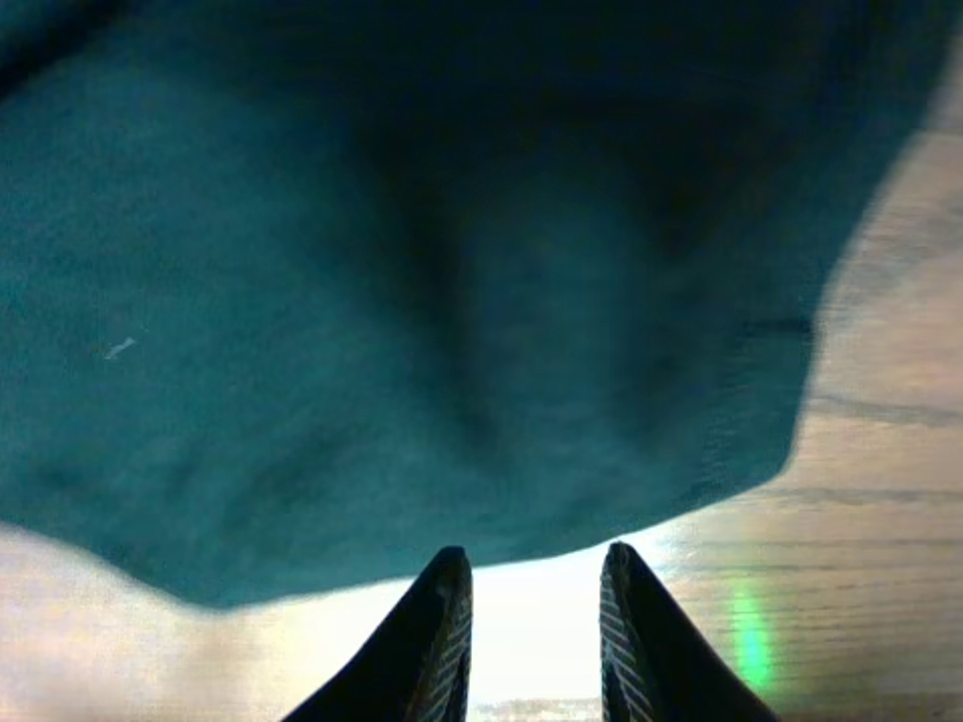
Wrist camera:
Forward distance along the gripper's axis, fingertips to the cloth @ (x=366, y=263)? -> 27 millimetres
How far is the cloth @ (x=366, y=263) displaced sideways from the gripper fingers? -> 27 millimetres to the left
Based on the wrist camera, what up or down move of the end effector aligns it with the cloth @ (x=366, y=263)? -> 42 millimetres up
